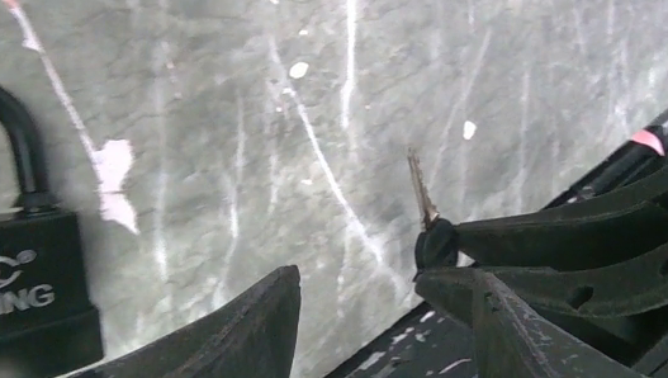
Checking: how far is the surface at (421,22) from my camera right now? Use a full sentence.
The surface at (421,22) lies at roughly 26.5 cm from the camera.
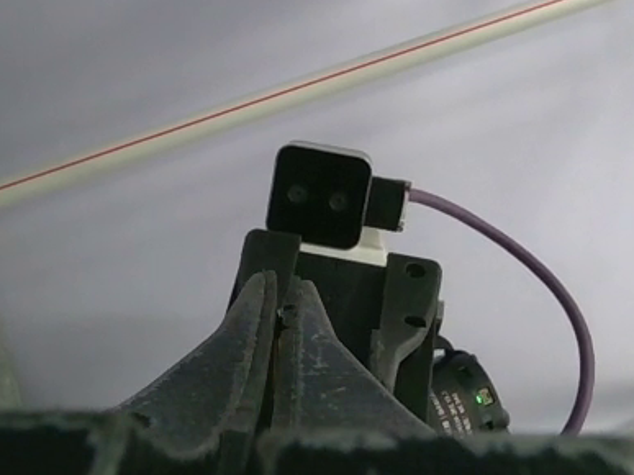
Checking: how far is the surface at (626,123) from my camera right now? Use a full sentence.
The surface at (626,123) lies at roughly 91.4 cm from the camera.
